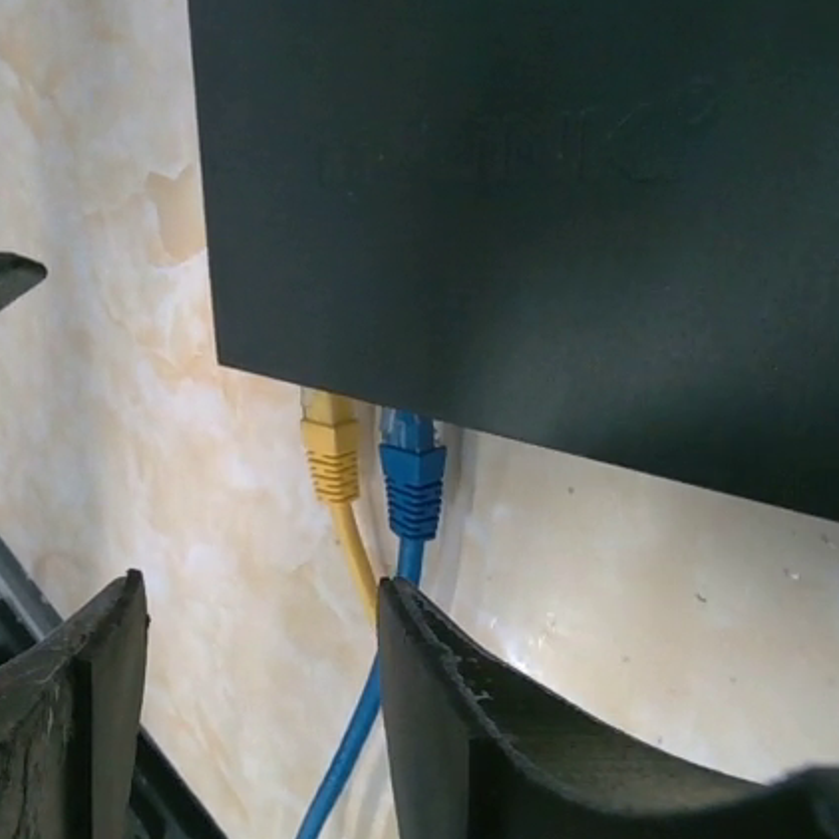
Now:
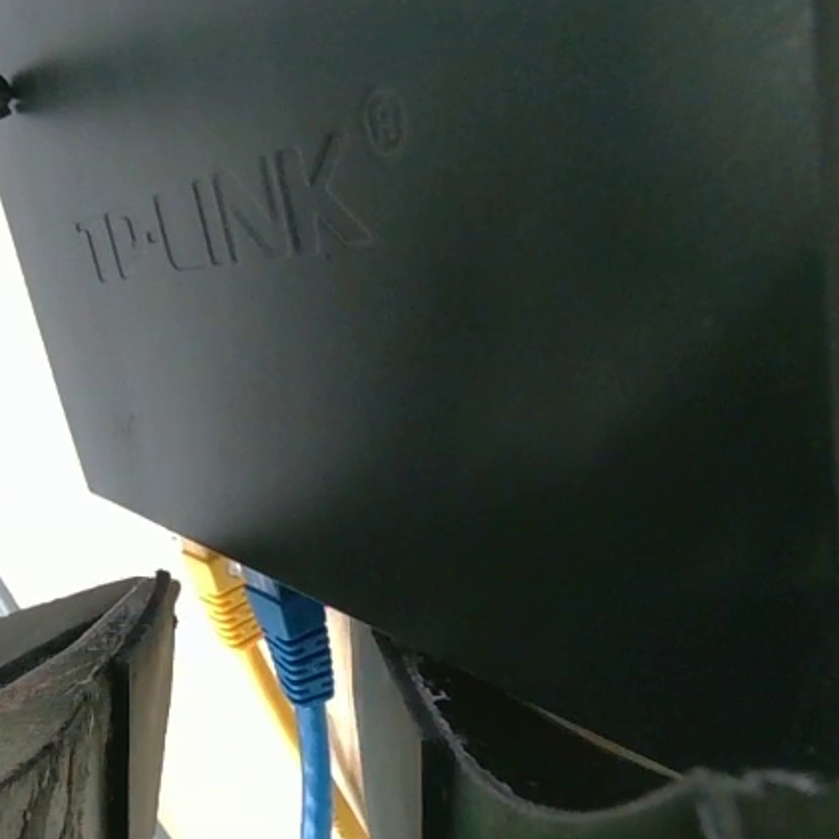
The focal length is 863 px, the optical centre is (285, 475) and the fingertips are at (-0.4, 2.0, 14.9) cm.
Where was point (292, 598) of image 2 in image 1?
[430, 453]
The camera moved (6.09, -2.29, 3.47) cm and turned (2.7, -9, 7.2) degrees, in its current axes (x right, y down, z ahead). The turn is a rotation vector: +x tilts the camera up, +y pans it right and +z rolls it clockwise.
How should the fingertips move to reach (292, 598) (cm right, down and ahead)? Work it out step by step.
Same point in image 1: (430, 453)
Lens distortion: small
Corrected for the turn = (430, 453) rotated by (-2.7, 9, -7.2) degrees = (572, 466)
Shift in x = 572 − 292 = 280 px
Pixels from centre = 572 − 285 = 287 px
Depth = (focal length × move right − pixels from centre × move ahead) ÷ shift = (863 × 6.09 − 287 × 3.47) ÷ 280 = (5255.67 − 995.89) ÷ 280 = 4259.78 ÷ 280 = 15.2 cm
Right of the camera = (x − centre x) × depth ÷ focal length = (292 − 285) × 15.2 ÷ 863 = 0.1 cm
Down from the camera = (y − centre y) × depth ÷ focal length = (598 − 475) × 15.2 ÷ 863 = 2.2 cm
Offset = (right, down, depth) − fingertips = (0.1, 2.2, 15.2) − (-0.4, 2.0, 14.9) = (0.5, 0.2, 0.3) cm
Would the fingertips close on that exact spot? yes
